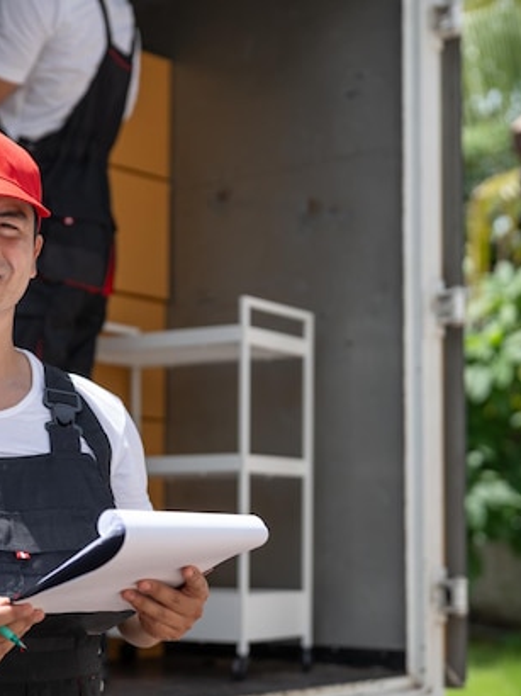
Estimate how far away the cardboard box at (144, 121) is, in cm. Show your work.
Edges: (166, 58), (137, 171)
True size ~ 30.3 cm
Apparent size = sqrt((166 - 137)**2 + (171 - 58)**2) = 117 px
Focal length ~ 2730 px
Depth = focal length * true size / apparent size = 2730 * 30.3 / 117 = 707.0 cm
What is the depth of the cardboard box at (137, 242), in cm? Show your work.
Edges: (140, 174), (140, 296)
True size ~ 31.3 cm
Apparent size = 296 - 174 = 122 px
Depth = focal length * true size / apparent size = 2730 * 31.3 / 122 = 700.4 cm
